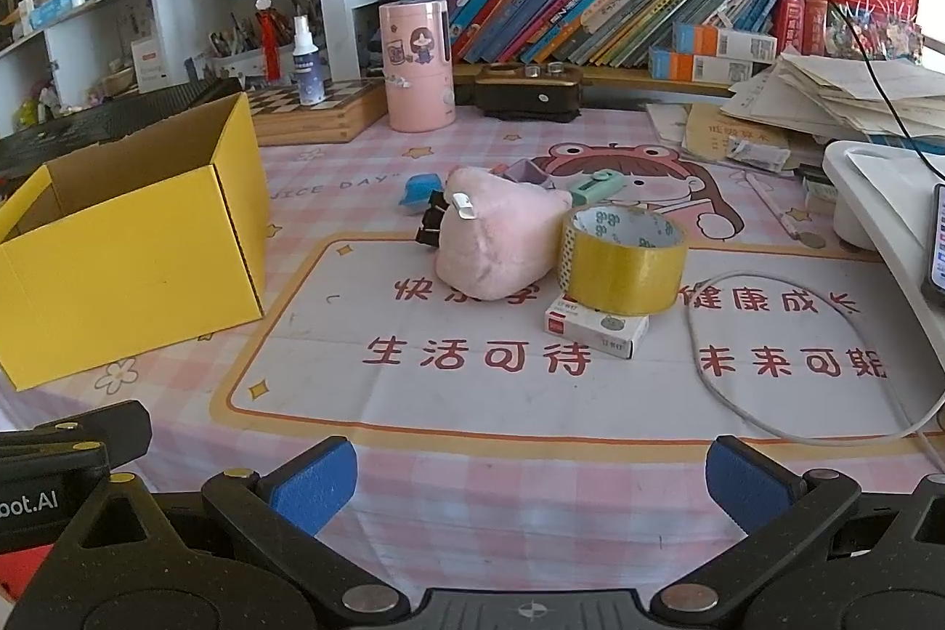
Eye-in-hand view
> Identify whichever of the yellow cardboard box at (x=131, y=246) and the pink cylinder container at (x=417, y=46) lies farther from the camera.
The pink cylinder container, it's more distant.
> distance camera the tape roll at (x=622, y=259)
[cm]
The tape roll at (x=622, y=259) sits about 30.6 cm away.
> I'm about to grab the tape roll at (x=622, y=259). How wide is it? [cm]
Roughly 7.4 cm.
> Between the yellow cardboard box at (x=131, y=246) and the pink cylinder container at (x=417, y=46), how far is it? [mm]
It comes to 414 mm.
